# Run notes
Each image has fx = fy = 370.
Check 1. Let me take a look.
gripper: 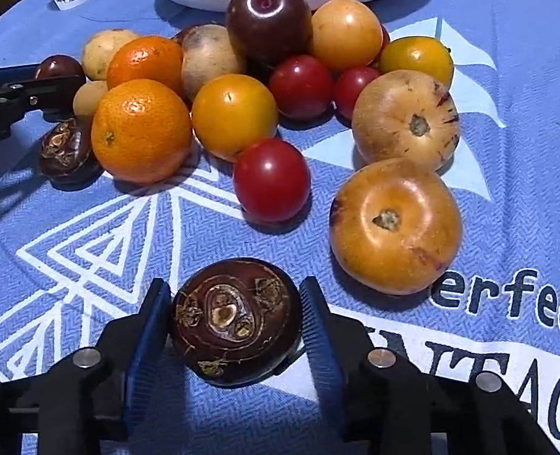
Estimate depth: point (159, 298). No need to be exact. It's 0.11 m away.
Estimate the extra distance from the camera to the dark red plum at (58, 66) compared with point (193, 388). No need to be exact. The gap is 0.07 m.
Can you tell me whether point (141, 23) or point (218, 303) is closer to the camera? Point (218, 303) is in front.
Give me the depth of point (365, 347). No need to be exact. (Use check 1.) Roughly 0.09 m from the viewpoint.
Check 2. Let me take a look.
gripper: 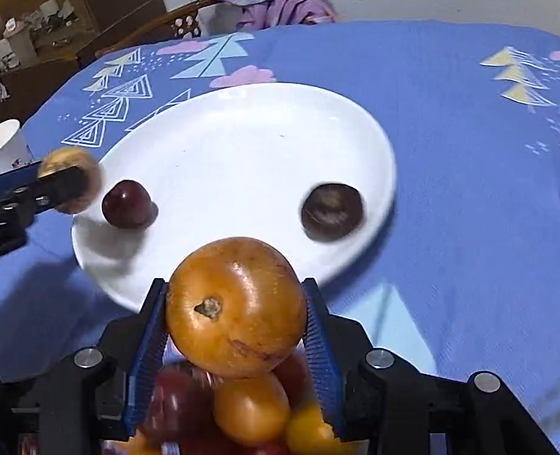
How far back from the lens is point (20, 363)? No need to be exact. Looks like 0.22 m.
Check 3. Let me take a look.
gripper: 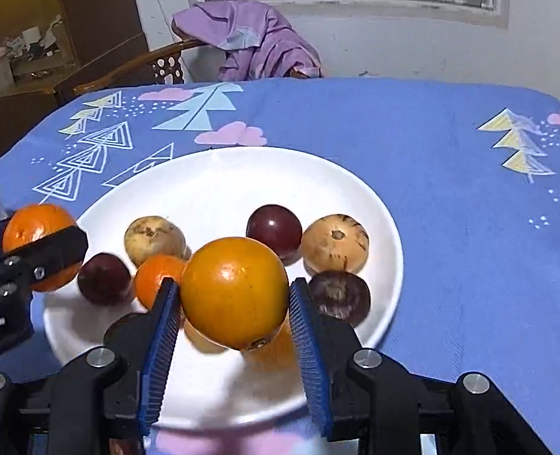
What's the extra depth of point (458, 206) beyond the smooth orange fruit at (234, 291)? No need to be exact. The gap is 0.20 m.
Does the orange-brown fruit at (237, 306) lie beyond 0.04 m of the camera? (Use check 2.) yes
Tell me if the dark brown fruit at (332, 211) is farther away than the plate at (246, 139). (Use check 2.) no
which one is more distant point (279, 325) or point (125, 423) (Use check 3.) That's point (279, 325).
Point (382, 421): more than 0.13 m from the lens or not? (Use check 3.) no
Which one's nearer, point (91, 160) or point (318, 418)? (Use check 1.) It looks like point (318, 418) is nearer.
